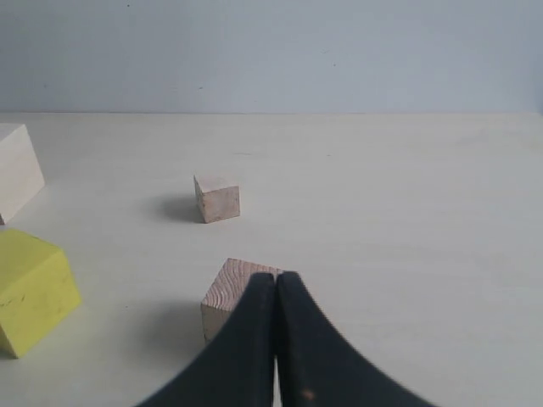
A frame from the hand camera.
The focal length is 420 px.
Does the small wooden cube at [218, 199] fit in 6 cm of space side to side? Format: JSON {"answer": true}
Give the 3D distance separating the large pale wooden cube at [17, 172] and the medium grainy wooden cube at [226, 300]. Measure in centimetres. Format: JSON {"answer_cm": 31.3}
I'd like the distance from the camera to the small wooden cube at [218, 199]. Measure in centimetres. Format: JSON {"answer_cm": 42.5}
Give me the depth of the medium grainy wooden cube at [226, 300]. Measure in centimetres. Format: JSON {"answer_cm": 28.4}
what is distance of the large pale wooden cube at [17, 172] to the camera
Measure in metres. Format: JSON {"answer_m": 0.457}
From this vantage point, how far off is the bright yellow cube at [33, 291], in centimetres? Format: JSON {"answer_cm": 30.0}
